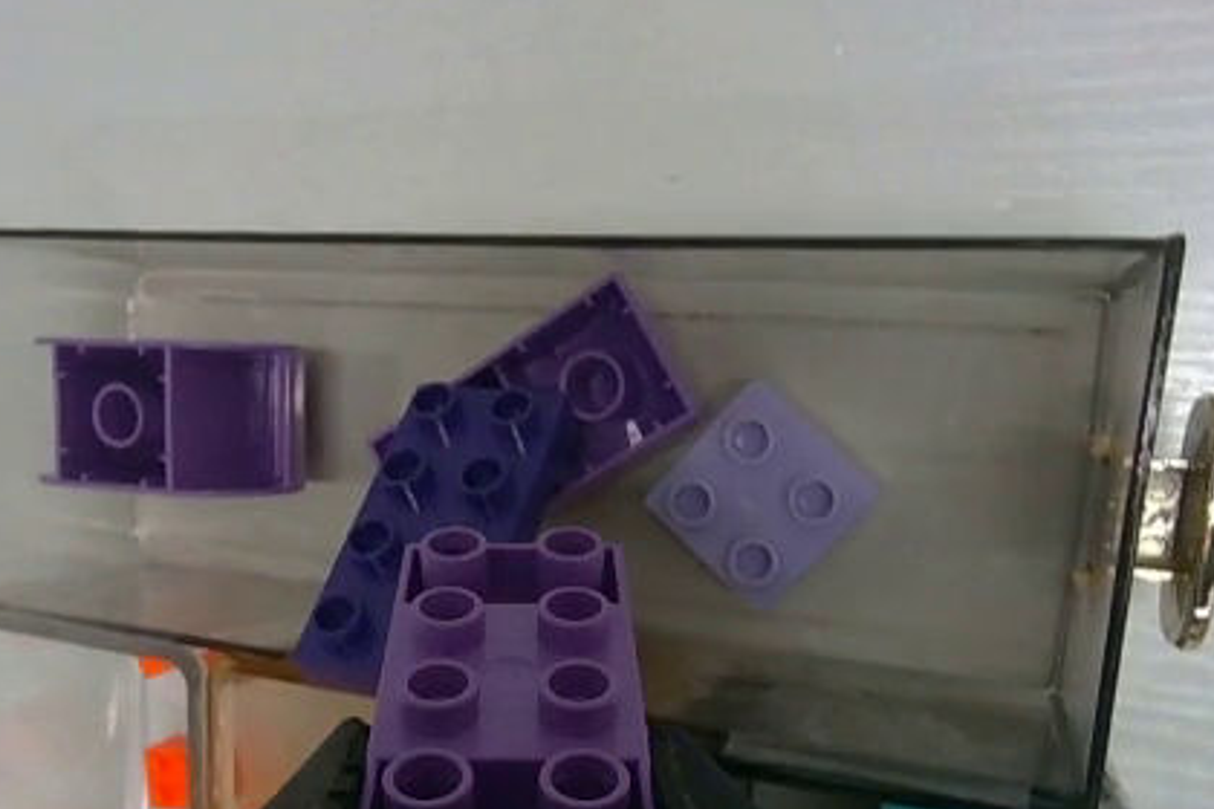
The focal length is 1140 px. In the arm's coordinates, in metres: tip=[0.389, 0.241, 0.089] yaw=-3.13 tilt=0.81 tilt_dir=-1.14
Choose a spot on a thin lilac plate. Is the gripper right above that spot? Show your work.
Thin lilac plate: at (755, 489)
Spot straight below the gripper: (507, 749)
Gap right in the image ≈ 0.016 m
Gap up in the image ≈ 0.031 m
Image right, in the arm's axes = (cos(yaw), sin(yaw)) = (cos(-3.13), sin(-3.13)) = (-1.000, -0.012)
Image up, in the arm's axes = (-sin(yaw), cos(yaw)) = (0.012, -1.000)
Move = gap right × image right + gap up × image up = 0.016 × (-1.000, -0.012) + 0.031 × (0.012, -1.000) = (-0.016, -0.031) m
Goal = tip + move = (0.389, 0.241) + (-0.016, -0.031) = (0.373, 0.210) m
Length of the move = √((-0.016)² + (-0.031)²) = 0.035 m
Lined up (within 0.02 m)? 0.035 ≥ 0.02, so no
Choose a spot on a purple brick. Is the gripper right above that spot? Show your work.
Purple brick: at (510, 694)
Spot straight below the gripper: (507, 749)
Gap right in the image ≈ 0.004 m
Gap up in the image ≈ 0.010 m
Image right, in the arm's axes = (cos(yaw), sin(yaw)) = (cos(-3.13), sin(-3.13)) = (-1.000, -0.012)
Image up, in the arm's axes = (-sin(yaw), cos(yaw)) = (0.012, -1.000)
Move = gap right × image right + gap up × image up = 0.004 × (-1.000, -0.012) + 0.010 × (0.012, -1.000) = (-0.004, -0.010) m
Goal = tip + move = (0.389, 0.241) + (-0.004, -0.010) = (0.385, 0.231) m
Length of the move = √((-0.004)² + (-0.010)²) = 0.011 m
Lined up (within 0.02 m)? 0.011 < 0.02, so yes
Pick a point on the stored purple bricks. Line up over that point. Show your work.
Stored purple bricks: at (177, 411)
Spot straight below the gripper: (507, 749)
Gap right in the image ≈ -0.096 m
Gap up in the image ≈ 0.047 m
Image right, in the arm's axes = (cos(yaw), sin(yaw)) = (cos(-3.13), sin(-3.13)) = (-1.000, -0.012)
Image up, in the arm's axes = (-sin(yaw), cos(yaw)) = (0.012, -1.000)
Move = gap right × image right + gap up × image up = -0.096 × (-1.000, -0.012) + 0.047 × (0.012, -1.000) = (0.097, -0.046) m
Goal = tip + move = (0.389, 0.241) + (0.097, -0.046) = (0.486, 0.195) m
Length of the move = √(0.097² + (-0.046)²) = 0.107 m
Lined up before the move (within 0.02 m)? 0.107 ≥ 0.02, so no
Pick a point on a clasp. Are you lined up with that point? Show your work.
Clasp: at (1198, 521)
Spot straight below the gripper: (507, 749)
Gap right in the image ≈ 0.085 m
Gap up in the image ≈ 0.027 m
Image right, in the arm's axes = (cos(yaw), sin(yaw)) = (cos(-3.13), sin(-3.13)) = (-1.000, -0.012)
Image up, in the arm's axes = (-sin(yaw), cos(yaw)) = (0.012, -1.000)
Move = gap right × image right + gap up × image up = 0.085 × (-1.000, -0.012) + 0.027 × (0.012, -1.000) = (-0.085, -0.028) m
Goal = tip + move = (0.389, 0.241) + (-0.085, -0.028) = (0.304, 0.213) m
Length of the move = √((-0.085)² + (-0.028)²) = 0.089 m
Lined up (within 0.02 m)? 0.089 ≥ 0.02, so no
